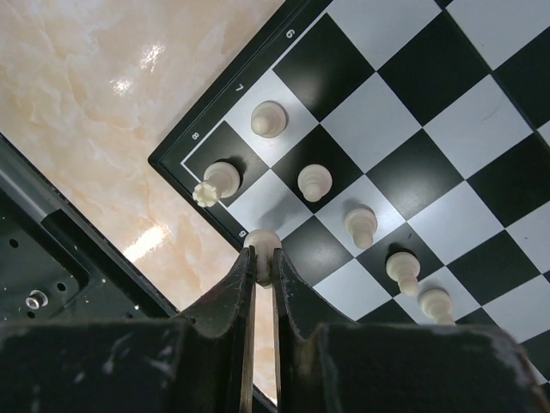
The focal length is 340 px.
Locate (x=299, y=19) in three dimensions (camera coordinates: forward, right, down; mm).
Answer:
(139, 10, -79)

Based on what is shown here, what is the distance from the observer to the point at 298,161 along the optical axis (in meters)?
0.16

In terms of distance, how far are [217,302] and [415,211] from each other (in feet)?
0.37

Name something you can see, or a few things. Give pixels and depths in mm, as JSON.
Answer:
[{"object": "flat black-and-white checkered chessboard", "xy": [412, 129], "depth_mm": 147}]

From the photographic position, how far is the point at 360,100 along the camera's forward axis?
14.6 centimetres

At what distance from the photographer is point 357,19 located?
135mm

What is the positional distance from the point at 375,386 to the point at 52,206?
0.25m

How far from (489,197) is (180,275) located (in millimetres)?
178

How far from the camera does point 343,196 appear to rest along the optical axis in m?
0.16

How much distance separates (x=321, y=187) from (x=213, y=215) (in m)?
0.06

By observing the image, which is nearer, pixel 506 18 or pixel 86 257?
pixel 506 18

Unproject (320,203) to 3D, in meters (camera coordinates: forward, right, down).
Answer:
(0.166, 0.023, -0.003)

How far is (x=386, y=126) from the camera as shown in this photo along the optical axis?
5.84 inches

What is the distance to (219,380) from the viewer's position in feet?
0.16

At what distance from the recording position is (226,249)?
0.20 m

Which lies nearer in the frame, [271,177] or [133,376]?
[133,376]

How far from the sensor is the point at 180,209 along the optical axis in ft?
0.65

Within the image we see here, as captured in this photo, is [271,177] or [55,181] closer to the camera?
[271,177]
